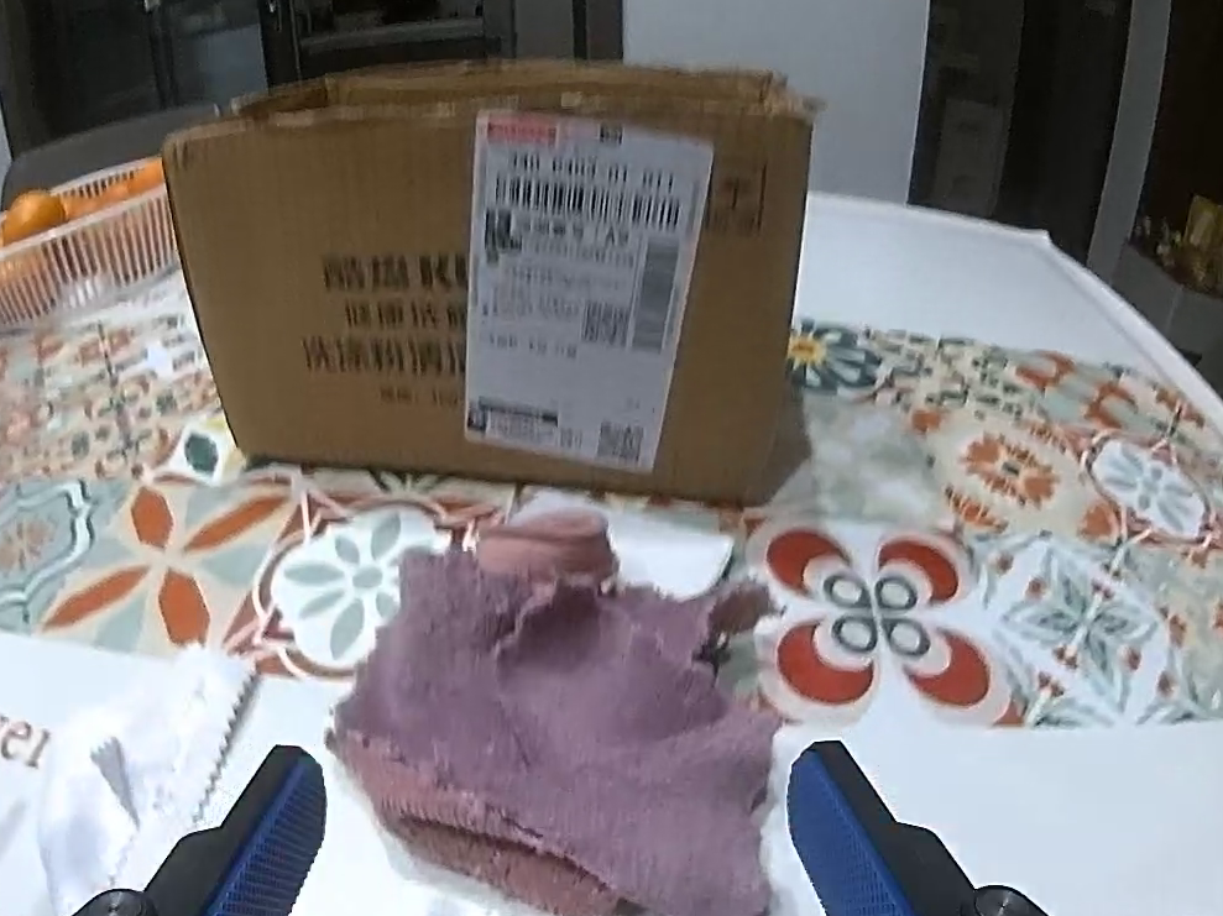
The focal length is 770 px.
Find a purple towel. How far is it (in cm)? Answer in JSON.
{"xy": [553, 742], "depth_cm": 19.8}
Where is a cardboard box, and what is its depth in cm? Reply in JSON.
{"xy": [319, 207], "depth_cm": 23.8}
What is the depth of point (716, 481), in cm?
28.7
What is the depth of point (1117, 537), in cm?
27.7
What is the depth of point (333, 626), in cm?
25.5
